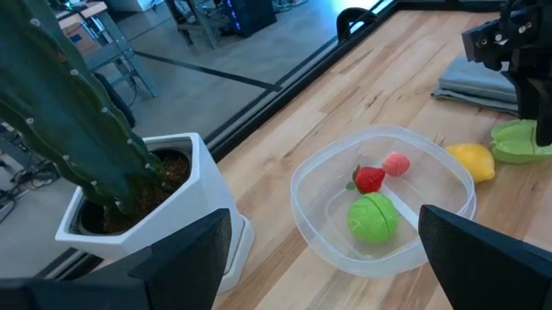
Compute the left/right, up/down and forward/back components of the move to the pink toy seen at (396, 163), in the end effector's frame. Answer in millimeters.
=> right 111 mm, down 63 mm, forward 244 mm
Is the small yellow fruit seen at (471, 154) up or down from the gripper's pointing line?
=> down
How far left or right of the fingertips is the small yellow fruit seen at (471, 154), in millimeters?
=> right 183 mm
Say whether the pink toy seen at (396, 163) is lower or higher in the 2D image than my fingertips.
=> higher
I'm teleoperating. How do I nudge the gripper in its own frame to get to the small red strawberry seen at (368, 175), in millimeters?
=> right 73 mm, down 71 mm, forward 226 mm
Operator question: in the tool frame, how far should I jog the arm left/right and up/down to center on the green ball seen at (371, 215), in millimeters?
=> right 64 mm, down 88 mm
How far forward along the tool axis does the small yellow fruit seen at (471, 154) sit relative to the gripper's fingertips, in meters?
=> ~0.216 m
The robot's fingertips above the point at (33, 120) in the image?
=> no
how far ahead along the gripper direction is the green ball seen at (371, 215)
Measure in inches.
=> ~6.4 in
